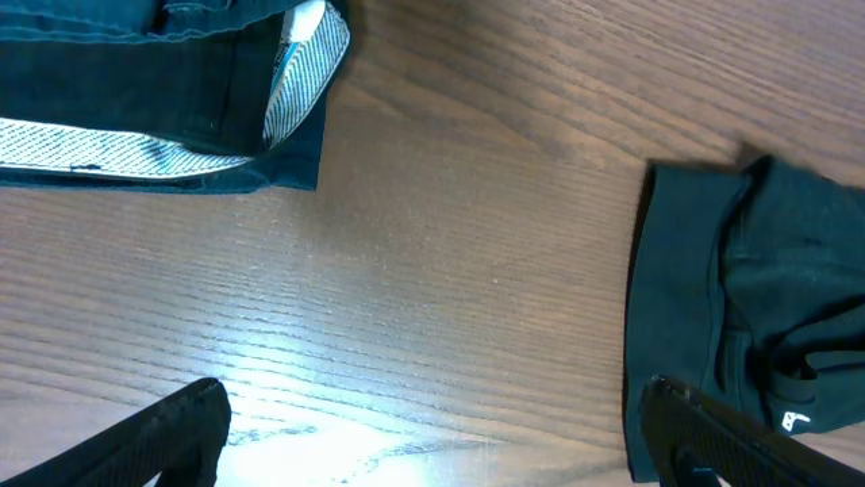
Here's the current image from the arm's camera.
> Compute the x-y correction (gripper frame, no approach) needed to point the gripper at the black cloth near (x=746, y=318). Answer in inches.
right 8.6 in / down 4.3 in
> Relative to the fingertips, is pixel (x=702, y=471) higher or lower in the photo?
lower
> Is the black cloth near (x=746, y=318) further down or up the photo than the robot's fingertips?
up
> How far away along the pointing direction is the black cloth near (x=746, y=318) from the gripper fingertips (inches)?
7.1 in
